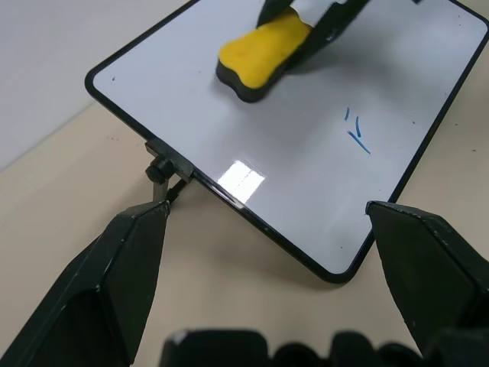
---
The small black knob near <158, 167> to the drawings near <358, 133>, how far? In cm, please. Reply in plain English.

My estimate is 12.8 cm.

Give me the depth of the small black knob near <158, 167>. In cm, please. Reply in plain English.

I'd say 15.9 cm.

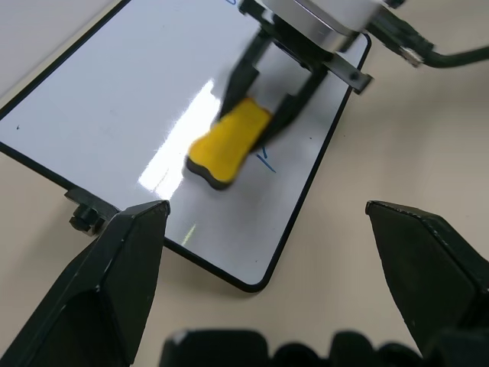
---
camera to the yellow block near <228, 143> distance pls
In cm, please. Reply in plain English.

20.1 cm, roughly.

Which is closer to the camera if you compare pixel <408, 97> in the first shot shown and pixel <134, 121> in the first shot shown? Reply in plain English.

Looks like pixel <134, 121> in the first shot shown.

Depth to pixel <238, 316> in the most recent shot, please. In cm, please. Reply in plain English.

Approximately 19.0 cm.

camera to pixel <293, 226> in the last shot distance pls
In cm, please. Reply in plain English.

I'd estimate 21.2 cm.

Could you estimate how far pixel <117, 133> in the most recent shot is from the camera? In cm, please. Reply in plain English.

It's roughly 19.4 cm from the lens.

